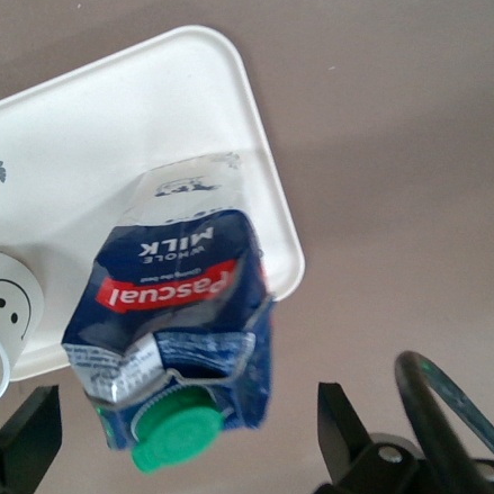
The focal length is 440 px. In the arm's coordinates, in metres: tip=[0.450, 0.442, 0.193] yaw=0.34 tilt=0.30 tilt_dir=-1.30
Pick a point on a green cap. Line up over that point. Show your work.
Green cap: pixel (181, 424)
Where the gripper would land: (188, 391)
Offset right in the picture ≈ 0.000 m
Offset up in the picture ≈ 0.008 m (as if seen from straight overhead; perspective puts the point's pixel below the landing spot)
Picture right, in the arm's axes = (cos(yaw), sin(yaw)) = (cos(0.34), sin(0.34)) = (0.943, 0.333)
Picture up, in the arm's axes = (-sin(yaw), cos(yaw)) = (-0.333, 0.943)
Move = offset right · picture right + offset up · picture up = 0.000 · (0.943, 0.333) + 0.008 · (-0.333, 0.943) = (-0.003, 0.008) m
Goal = tip + move = (0.450, 0.442) + (-0.003, 0.008) = (0.447, 0.450) m
Length of the move = √((-0.003)² + 0.008²) = 0.009 m
Lined up to begin with (within 0.02 m)? 0.009 < 0.02, so yes
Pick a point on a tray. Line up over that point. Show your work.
Tray: pixel (28, 177)
Where the gripper would land: (188, 391)
Offset right in the picture ≈ -0.130 m
Offset up in the picture ≈ 0.030 m
Picture right, in the arm's axes = (cos(yaw), sin(yaw)) = (cos(0.34), sin(0.34)) = (0.943, 0.333)
Picture up, in the arm's axes = (-sin(yaw), cos(yaw)) = (-0.333, 0.943)
Move = offset right · picture right + offset up · picture up = -0.130 · (0.943, 0.333) + 0.030 · (-0.333, 0.943) = (-0.133, -0.015) m
Goal = tip + move = (0.450, 0.442) + (-0.133, -0.015) = (0.317, 0.427) m
Length of the move = √((-0.133)² + (-0.015)²) = 0.134 m
Lined up to begin with (within 0.02 m)? 0.134 ≥ 0.02, so no
